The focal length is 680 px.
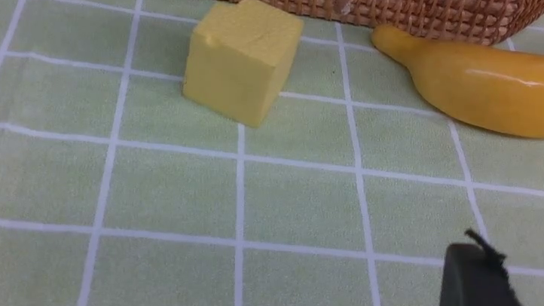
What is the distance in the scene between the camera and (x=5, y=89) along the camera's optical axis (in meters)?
0.253

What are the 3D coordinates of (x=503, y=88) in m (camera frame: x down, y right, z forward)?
(-0.027, 0.096, 0.281)

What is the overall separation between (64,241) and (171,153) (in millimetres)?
53

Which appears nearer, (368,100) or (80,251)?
(80,251)

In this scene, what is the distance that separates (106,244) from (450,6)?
0.184m

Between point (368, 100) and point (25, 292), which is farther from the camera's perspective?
point (368, 100)

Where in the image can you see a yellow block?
[242,59]

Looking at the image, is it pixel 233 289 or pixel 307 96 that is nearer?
pixel 233 289

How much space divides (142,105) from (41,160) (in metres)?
0.046

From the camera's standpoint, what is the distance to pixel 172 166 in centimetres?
25.1

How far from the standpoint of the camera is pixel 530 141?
318 millimetres

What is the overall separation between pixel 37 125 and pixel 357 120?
13.1cm

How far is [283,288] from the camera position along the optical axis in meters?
0.229

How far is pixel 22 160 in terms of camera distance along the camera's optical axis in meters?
0.234

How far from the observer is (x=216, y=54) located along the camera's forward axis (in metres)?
0.251

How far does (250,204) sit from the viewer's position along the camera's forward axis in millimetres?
249

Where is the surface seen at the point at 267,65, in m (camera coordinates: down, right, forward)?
(-0.032, -0.002, 0.247)

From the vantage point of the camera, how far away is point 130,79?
0.273 m
